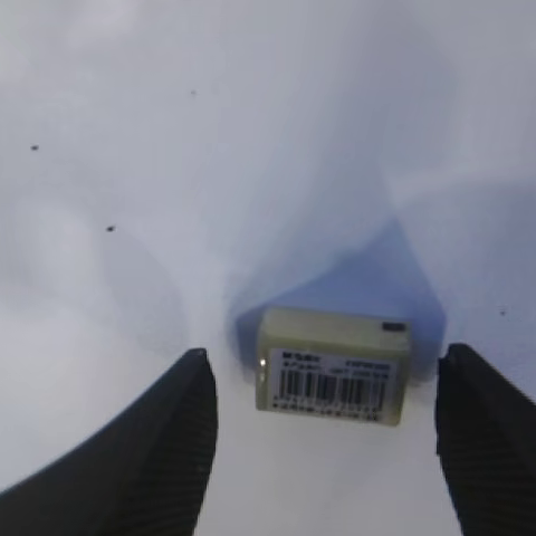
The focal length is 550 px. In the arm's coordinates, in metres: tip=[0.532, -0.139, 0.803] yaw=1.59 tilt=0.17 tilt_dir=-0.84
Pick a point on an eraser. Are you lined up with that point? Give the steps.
Eraser: at (332, 366)
Spot straight below the gripper: (322, 361)
Gap right in the image ≈ 0.002 m
Gap up in the image ≈ 0.003 m
Image right, in the arm's axes = (cos(yaw), sin(yaw)) = (cos(1.59), sin(1.59)) = (-0.019, 1.000)
Image up, in the arm's axes = (-sin(yaw), cos(yaw)) = (-1.000, -0.019)
Move = gap right × image right + gap up × image up = 0.002 × (-0.019, 1.000) + 0.003 × (-1.000, -0.019) = (-0.003, 0.002) m
Goal = tip + move = (0.532, -0.139) + (-0.003, 0.002) = (0.529, -0.137) m
Length of the move = √((-0.003)² + 0.002²) = 0.004 m
Lined up (within 0.02 m)? 0.004 < 0.02, so yes
